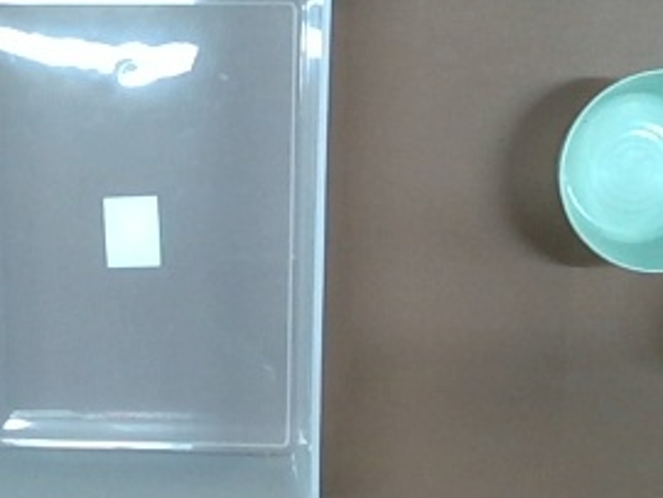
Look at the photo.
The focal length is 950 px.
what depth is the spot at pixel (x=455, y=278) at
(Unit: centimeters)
The depth is 62.0 centimeters.
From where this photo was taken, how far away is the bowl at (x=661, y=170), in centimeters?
I'd say 61.8 centimeters.
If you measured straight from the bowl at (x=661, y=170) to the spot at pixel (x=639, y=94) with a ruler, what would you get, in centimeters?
5.0 centimeters
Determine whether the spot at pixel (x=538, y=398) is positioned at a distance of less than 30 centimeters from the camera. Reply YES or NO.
NO
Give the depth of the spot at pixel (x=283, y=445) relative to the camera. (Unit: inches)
Roughly 24.5 inches from the viewpoint.
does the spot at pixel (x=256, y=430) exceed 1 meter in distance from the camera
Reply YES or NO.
NO
